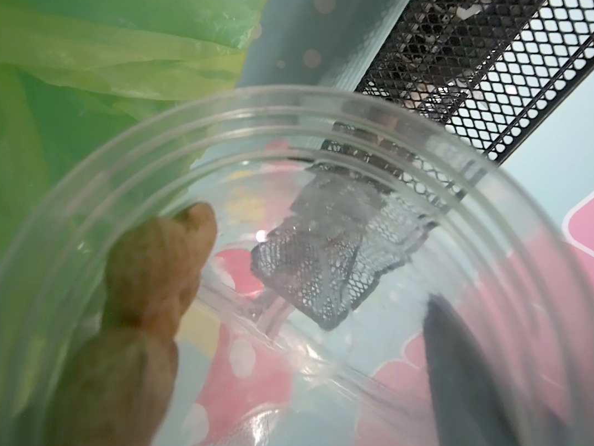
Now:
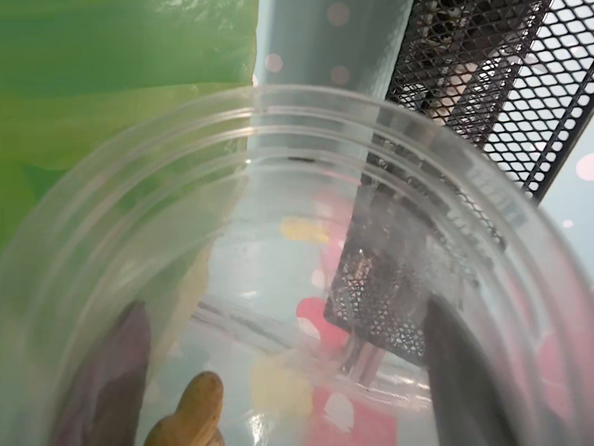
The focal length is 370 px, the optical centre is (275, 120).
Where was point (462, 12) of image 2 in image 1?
[436, 41]
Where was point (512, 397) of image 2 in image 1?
on the gripper
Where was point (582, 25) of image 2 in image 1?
[524, 81]
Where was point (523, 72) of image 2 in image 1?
[470, 104]
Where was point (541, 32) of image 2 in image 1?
[492, 76]
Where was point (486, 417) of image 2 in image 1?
on the gripper
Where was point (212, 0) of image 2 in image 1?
out of view
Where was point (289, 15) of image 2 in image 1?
out of view
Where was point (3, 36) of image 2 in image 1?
out of view
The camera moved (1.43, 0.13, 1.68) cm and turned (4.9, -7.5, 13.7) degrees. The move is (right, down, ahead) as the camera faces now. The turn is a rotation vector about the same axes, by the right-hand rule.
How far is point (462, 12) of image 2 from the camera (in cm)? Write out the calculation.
Same point in image 1: (436, 41)
Lens distortion: small, but non-square pixels can throw off triangulation
Depth by eye ≈ 17.1 cm
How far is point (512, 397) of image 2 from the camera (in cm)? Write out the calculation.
Same point in image 1: it moves with the camera, so can't triangulate
Depth by eye ≈ 6.3 cm
